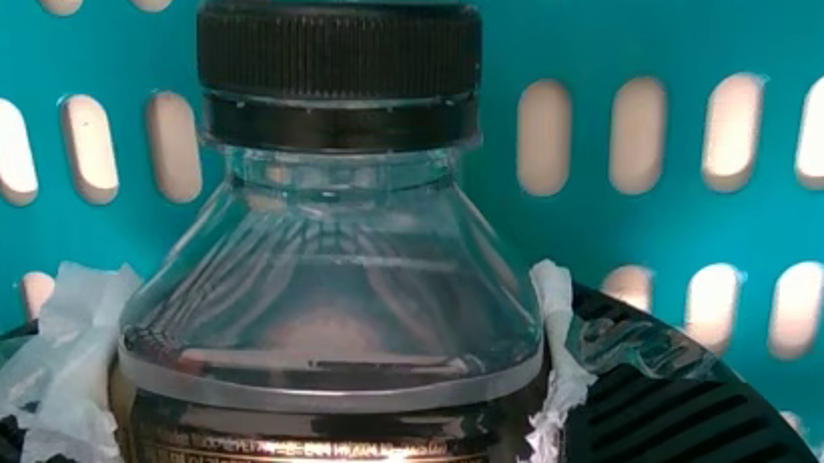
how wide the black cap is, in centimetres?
1.7 cm, roughly.
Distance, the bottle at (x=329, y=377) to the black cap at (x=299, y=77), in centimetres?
Roughly 3.6 cm in a straight line.
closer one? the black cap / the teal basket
Pretty sure it's the black cap.
